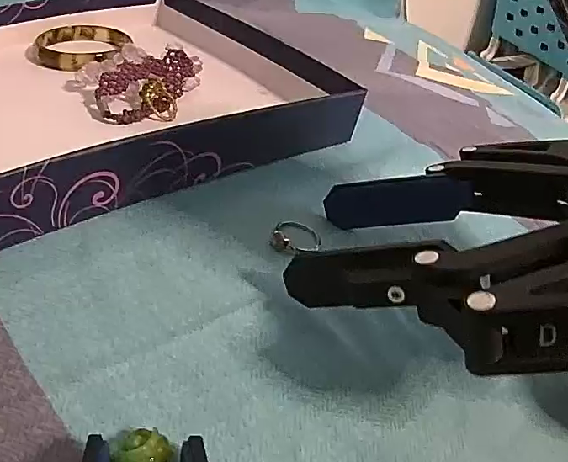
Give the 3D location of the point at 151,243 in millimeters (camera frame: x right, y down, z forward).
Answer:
(-47, 4, 180)

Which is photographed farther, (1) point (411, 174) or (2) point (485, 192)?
(1) point (411, 174)

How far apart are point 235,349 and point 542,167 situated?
132 millimetres

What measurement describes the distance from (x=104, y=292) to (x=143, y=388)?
3.8 centimetres

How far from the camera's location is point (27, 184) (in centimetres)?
14.9

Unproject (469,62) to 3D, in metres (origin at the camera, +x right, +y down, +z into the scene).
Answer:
(0.212, -0.187, 0.525)

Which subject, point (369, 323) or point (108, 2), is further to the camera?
point (108, 2)

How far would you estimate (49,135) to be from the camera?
215 millimetres

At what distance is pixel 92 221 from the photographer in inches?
7.08

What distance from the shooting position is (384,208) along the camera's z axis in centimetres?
20.8

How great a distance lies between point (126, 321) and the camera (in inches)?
5.91

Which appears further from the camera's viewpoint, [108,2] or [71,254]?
[108,2]

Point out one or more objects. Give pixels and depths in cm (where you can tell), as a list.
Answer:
- navy tray (53,193): 16.0 cm
- silver ring (294,237)
- bangle (82,46)

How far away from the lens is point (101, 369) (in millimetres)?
135

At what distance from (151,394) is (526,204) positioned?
15.4 cm

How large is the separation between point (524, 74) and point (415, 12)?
274 mm

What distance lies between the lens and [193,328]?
156 mm

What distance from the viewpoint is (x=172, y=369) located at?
142 mm
